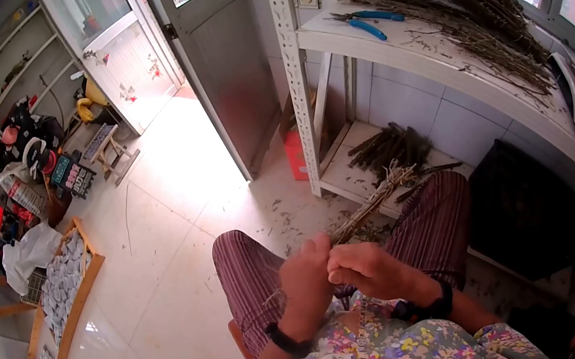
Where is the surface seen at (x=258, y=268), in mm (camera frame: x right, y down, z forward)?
(-70, 205, 551)

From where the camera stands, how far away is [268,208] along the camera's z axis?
4.070 feet

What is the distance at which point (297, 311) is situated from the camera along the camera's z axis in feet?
1.019

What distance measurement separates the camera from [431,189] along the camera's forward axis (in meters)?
0.497

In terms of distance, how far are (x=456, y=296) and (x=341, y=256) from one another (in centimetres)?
19.4

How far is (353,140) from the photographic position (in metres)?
1.140

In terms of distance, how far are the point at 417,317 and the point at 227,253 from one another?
455mm

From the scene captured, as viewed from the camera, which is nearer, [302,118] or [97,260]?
[302,118]

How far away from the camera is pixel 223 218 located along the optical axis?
4.111 ft

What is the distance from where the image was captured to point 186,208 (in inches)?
52.21

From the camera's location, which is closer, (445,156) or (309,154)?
(309,154)

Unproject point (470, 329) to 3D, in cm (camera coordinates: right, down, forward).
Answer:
(27.3, 21.2, 24.1)

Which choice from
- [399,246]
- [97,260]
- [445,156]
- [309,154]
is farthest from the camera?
[97,260]

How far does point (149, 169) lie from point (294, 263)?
1.661 metres

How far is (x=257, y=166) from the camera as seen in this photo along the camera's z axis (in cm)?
133.3

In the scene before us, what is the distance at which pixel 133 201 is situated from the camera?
1475mm

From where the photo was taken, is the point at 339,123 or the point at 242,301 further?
the point at 339,123

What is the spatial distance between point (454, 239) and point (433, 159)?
2.452 ft

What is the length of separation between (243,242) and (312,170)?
1.619 ft

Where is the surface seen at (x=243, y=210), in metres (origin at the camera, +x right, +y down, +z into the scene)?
(-0.225, 0.156, 1.249)

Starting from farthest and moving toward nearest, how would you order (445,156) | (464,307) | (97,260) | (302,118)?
(97,260), (445,156), (302,118), (464,307)

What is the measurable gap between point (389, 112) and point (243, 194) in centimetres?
83.9

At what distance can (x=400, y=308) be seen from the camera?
0.307m
